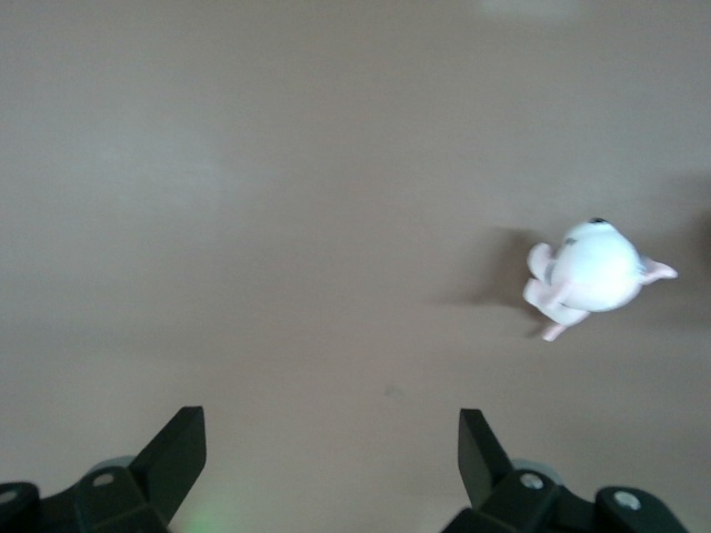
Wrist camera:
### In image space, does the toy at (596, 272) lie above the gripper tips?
yes

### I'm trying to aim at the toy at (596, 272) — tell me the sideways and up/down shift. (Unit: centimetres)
right: 28.7 cm; up: 3.1 cm

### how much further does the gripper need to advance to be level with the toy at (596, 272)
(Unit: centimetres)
roughly 34.0 cm

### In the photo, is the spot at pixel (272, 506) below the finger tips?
yes

